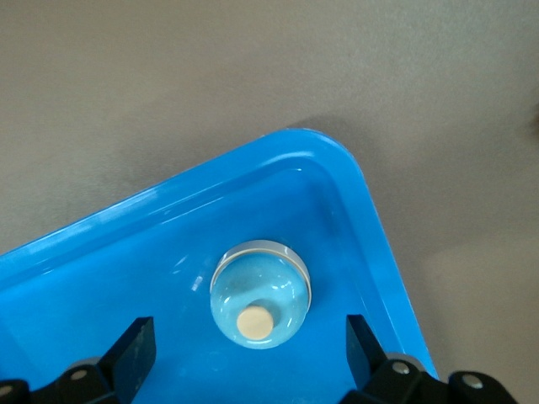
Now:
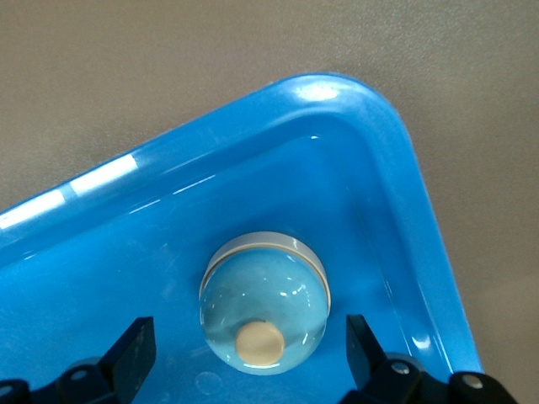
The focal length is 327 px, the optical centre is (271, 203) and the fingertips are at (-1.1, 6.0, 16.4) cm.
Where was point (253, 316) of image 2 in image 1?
[250, 303]
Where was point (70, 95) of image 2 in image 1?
[115, 137]
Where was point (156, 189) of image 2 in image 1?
[174, 211]
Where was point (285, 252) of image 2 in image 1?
[275, 255]
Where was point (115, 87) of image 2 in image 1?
[148, 131]
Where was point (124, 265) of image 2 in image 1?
[148, 267]
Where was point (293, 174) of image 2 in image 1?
[282, 196]
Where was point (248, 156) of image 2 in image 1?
[246, 184]
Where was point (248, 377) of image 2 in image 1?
[249, 351]
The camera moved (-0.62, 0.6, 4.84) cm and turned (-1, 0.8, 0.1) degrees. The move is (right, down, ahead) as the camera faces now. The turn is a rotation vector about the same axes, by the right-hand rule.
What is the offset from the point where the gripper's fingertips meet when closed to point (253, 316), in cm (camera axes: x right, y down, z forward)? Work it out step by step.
In image 1: (250, 303)
Lens distortion: small
With the camera's turn undone = (250, 303) rotated by (1, -0.8, -0.1) degrees = (246, 297)
Disparity in y = 297 − 316 = -19 px
Pixels from centre = 297 − 203 = 94 px
Depth = (focal length × move down − pixels from centre × move ahead) / disparity = (327 × 0.6 − 94 × 4.84) / (-19) = (196.2 − 454.96) / (-19) = -258.76 / (-19) = 13.6 cm
Right of the camera = (x − centre x) × depth / focal length = (253 − 271) × 13.6 / 327 = -0.7 cm
Down from the camera = (y − centre y) × depth / focal length = (316 − 203) × 13.6 / 327 = 4.7 cm
From the fingertips = (right, down, depth) − fingertips = (-0.7, 4.7, 13.6) − (-1.1, 6.0, 16.4) = (0.4, -1.3, -2.8) cm
Between the fingers? maybe
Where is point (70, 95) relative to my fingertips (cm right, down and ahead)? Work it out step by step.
In image 1: (115, 137)
Lens distortion: small
With the camera's turn undone = (115, 137) rotated by (1, -0.8, -0.1) degrees = (109, 131)
Disparity in x = 109 − 70 = 39 px
Pixels from centre = 109 − 271 = -162 px
Depth = (focal length × move right − pixels from centre × move ahead) / disparity = (327 × (-0.62) − (-162) × 4.84) / 39 = (-202.74 − (-784.08)) / 39 = 581.34 / 39 = 14.9 cm
Right of the camera ≈ -9.3 cm
Down from the camera ≈ -5.0 cm
From the fingertips = (right, down, depth) − fingertips = (-9.3, -5.0, 14.9) − (-1.1, 6.0, 16.4) = (-8.2, -11.0, -1.5) cm
Between the fingers? no
